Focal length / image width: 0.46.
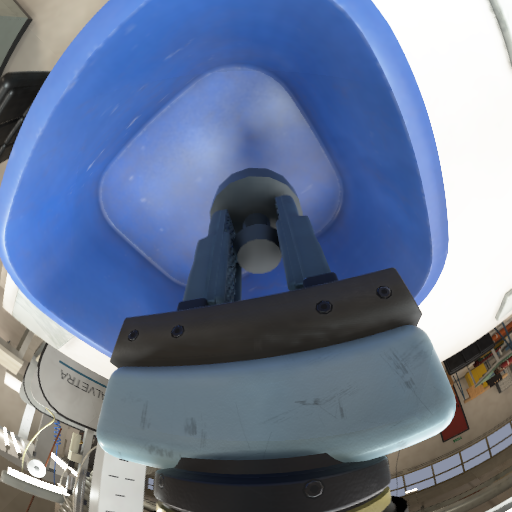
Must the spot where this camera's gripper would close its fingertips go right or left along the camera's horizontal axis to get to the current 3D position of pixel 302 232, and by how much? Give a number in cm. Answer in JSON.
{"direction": "right", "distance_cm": 2.1}

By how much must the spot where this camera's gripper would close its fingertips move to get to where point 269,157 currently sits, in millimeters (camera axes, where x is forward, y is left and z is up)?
(89, -15, 84)

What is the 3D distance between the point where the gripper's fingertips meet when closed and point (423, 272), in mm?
145

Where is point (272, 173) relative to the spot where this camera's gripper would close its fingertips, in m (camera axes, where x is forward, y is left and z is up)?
(-0.002, -0.011, 0.032)

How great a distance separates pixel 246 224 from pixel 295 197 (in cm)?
3.7

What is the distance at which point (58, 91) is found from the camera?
68 mm

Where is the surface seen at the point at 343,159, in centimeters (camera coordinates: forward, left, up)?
(20.9, -8.7, 9.5)

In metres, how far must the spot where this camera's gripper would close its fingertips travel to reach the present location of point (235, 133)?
0.129

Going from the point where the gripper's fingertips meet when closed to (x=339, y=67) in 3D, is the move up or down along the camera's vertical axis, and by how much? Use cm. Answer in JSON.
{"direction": "up", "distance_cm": 8.7}

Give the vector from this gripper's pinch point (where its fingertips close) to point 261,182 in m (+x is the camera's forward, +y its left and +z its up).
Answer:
(-0.011, -0.003, 0.023)

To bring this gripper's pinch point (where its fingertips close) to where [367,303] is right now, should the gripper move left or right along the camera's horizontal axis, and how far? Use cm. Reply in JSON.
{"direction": "right", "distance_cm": 3.0}

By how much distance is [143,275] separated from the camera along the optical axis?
1.000 feet

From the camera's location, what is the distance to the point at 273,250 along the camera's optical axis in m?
0.125

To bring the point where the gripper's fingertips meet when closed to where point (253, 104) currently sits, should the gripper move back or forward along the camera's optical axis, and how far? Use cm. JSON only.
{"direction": "forward", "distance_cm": 5.2}

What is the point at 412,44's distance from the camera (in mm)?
164

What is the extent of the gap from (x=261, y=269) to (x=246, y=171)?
0.215 ft

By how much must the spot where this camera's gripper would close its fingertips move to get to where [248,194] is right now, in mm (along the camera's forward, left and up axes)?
(-8, 5, 16)

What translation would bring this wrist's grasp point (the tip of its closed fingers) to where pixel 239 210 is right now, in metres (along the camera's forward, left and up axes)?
(-0.003, 0.011, 0.006)

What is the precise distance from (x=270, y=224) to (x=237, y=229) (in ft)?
0.074

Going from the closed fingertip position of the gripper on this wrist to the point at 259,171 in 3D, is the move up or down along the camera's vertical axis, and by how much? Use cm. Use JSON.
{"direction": "up", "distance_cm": 3.3}
